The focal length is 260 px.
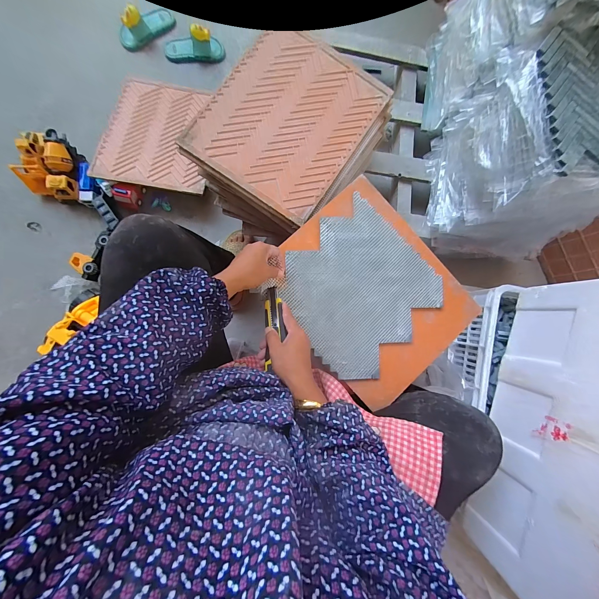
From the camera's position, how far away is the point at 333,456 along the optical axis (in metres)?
0.299

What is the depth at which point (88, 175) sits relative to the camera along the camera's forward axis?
2.025 feet

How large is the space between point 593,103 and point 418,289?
40.4 centimetres

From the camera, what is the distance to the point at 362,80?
523 mm

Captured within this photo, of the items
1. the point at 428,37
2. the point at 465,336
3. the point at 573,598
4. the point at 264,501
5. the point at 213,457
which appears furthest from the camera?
the point at 428,37

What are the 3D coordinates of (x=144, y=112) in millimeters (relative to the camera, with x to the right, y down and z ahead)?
(-397, -477, 670)

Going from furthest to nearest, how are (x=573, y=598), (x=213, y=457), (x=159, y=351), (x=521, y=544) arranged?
(x=521, y=544), (x=573, y=598), (x=159, y=351), (x=213, y=457)

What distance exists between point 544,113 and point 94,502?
0.750 meters

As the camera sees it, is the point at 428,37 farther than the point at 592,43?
Yes

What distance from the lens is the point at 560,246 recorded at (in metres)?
0.761

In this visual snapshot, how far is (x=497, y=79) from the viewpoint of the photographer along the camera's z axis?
0.494 metres

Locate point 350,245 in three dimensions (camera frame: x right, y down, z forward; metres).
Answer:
(0.094, -0.100, 0.486)

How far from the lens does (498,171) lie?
0.504 metres

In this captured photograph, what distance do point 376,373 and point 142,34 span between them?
1015 mm

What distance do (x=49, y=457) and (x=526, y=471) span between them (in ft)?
2.105

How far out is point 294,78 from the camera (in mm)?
510

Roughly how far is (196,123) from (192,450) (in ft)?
1.774

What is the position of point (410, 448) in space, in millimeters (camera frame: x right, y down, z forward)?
(153, 206, 364)

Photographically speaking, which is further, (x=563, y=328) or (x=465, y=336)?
(x=465, y=336)

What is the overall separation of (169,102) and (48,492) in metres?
0.843

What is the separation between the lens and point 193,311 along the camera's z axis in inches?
12.63

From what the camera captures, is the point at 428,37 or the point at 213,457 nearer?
the point at 213,457

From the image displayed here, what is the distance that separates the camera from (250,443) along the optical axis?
291 mm
